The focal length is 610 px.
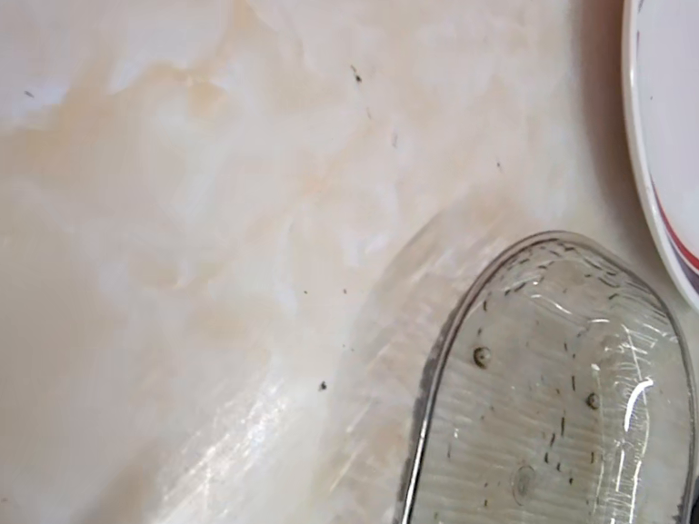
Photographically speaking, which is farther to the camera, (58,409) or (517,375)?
(517,375)

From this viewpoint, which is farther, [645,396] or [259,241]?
[645,396]

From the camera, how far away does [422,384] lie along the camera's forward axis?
17.5cm

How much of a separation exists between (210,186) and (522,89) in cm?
11.6

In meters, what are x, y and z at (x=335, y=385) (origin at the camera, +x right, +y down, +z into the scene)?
(-0.004, 0.030, 0.156)

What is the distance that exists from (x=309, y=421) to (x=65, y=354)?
61 millimetres

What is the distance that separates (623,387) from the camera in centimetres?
24.1

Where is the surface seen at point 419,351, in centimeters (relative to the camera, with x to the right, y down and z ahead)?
(1.9, 2.5, 17.5)

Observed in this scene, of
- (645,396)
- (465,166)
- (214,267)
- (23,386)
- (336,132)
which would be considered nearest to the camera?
(23,386)

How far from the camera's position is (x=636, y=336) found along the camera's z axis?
9.77 inches

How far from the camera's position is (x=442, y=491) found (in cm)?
17.7

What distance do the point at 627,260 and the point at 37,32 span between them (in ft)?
0.702

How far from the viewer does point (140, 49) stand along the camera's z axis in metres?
0.128

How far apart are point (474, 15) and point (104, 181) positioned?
124 millimetres

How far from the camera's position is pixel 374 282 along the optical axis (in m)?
0.165

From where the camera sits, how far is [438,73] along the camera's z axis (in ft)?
0.602

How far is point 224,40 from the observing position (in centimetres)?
14.1

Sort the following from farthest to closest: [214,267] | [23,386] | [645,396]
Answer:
[645,396], [214,267], [23,386]

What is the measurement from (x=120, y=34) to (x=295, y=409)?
0.286 ft

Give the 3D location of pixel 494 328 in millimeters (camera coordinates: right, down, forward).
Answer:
(44, 20, 195)

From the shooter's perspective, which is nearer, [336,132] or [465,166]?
[336,132]

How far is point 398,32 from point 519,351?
0.325 feet

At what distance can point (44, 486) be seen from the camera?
11.0 cm
